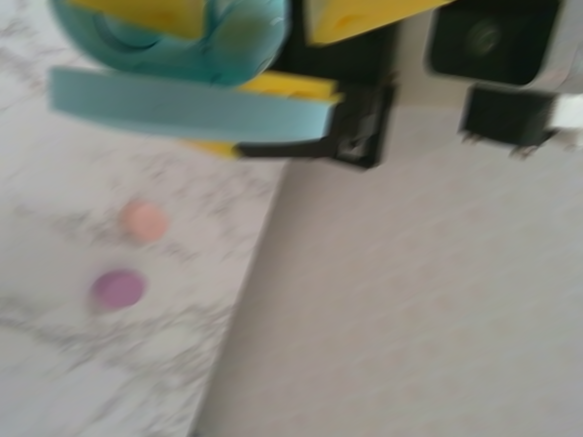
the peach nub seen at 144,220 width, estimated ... 0.06 m.
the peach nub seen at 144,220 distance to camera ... 0.50 m.
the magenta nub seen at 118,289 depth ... 0.49 m.
